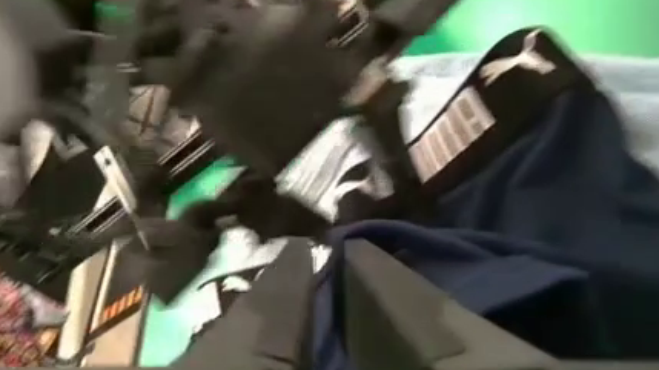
Taking the point at column 25, row 68 as the reference, how far behind it is the point at column 606, row 106 in depth?
a) 1.5 centimetres b) 5.2 centimetres c) 9.7 centimetres d) 2.8 centimetres
Answer:
c
Taking the point at column 23, row 16 as the reference, how far behind it is the point at column 165, row 252 in depth?
a) 10.3 centimetres b) 6.0 centimetres
Answer:
b
Taking the point at column 300, row 364 as the reference, how far behind it is the point at column 331, row 16 in depth?
a) 10.0 centimetres b) 2.1 centimetres c) 4.6 centimetres
Answer:
a
distance from camera to the point at column 366, row 112?
a) 3.3 centimetres b) 21.2 centimetres c) 11.4 centimetres d) 6.1 centimetres
Answer:
b
how far between the point at column 165, row 252 and the point at column 606, row 106
a) 9.9 centimetres b) 20.8 centimetres
Answer:
b
